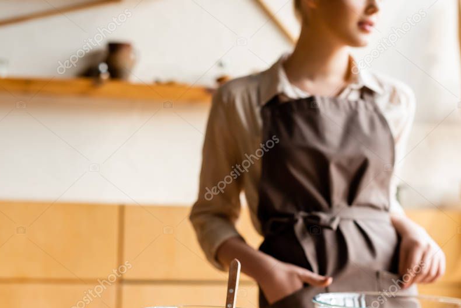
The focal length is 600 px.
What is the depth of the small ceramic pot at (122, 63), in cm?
247.7
